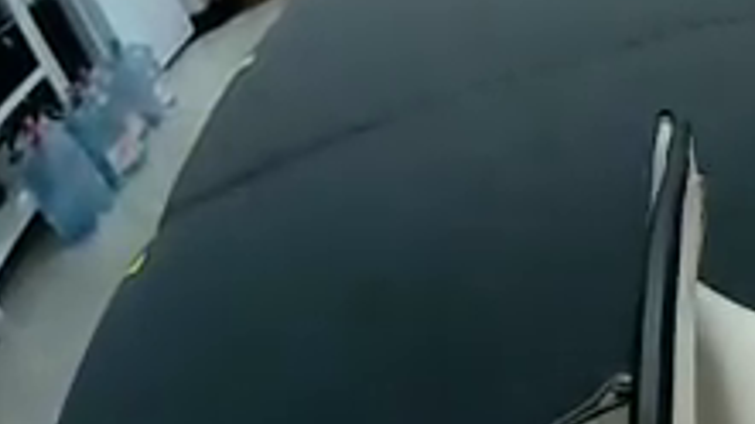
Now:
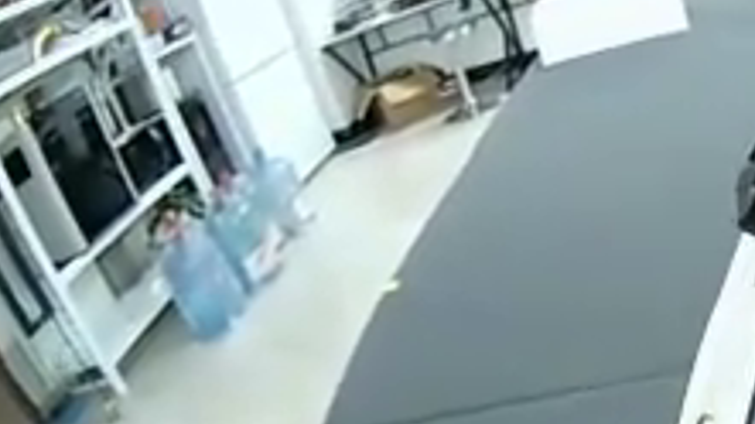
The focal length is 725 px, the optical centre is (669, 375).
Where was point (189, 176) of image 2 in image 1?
[45, 79]
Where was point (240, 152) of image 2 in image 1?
[96, 45]
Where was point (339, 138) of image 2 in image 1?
[198, 22]
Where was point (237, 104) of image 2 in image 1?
out of view
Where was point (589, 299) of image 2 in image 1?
[485, 16]
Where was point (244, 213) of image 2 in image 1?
[102, 104]
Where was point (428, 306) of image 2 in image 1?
[289, 66]
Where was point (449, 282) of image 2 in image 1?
[313, 41]
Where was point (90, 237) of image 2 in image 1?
out of view
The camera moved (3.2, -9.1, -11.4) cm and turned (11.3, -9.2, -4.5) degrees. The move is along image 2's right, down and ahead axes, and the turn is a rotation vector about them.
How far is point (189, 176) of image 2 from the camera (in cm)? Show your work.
In image 1: (45, 79)
Lens distortion: too large to triangulate
Depth ~ 347.2 cm
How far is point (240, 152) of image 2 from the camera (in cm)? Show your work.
In image 1: (96, 45)
Lens distortion: too large to triangulate
Depth ~ 390.9 cm
